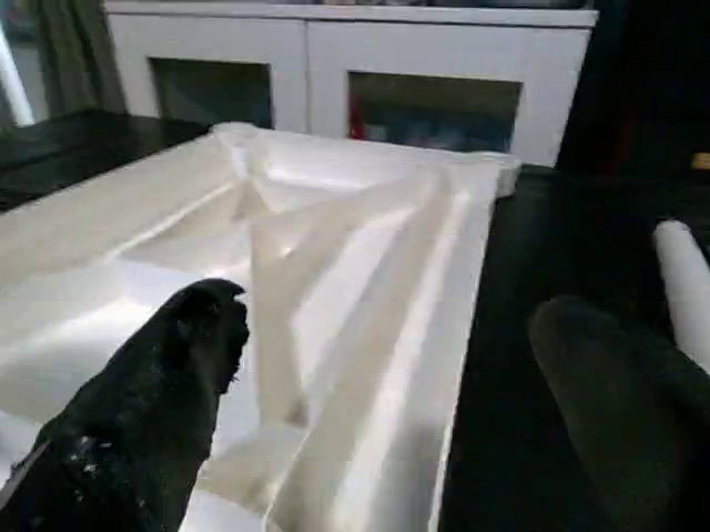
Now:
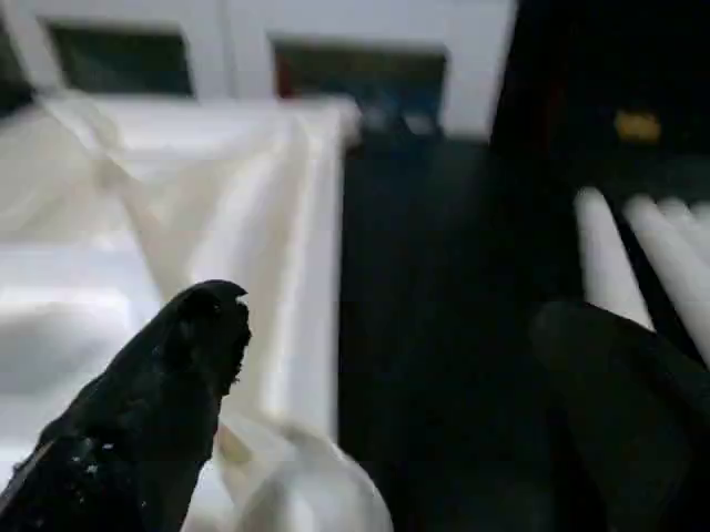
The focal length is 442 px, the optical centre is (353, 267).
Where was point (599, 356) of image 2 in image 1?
on the gripper
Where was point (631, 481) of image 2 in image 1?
on the gripper
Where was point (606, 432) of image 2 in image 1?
on the gripper
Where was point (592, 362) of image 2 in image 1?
on the gripper
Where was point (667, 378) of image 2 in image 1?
on the gripper
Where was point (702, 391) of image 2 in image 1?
on the gripper
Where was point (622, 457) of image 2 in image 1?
on the gripper
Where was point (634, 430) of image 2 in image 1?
on the gripper
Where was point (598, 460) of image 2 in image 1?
on the gripper
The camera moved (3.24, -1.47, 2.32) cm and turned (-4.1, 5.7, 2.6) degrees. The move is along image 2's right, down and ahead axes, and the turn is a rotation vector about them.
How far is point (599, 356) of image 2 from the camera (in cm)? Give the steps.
Match in image 1: it moves with the camera, so can't triangulate
Estimated depth ≈ 7.7 cm
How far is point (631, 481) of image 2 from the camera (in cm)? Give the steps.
Match in image 1: it moves with the camera, so can't triangulate
Estimated depth ≈ 6.6 cm
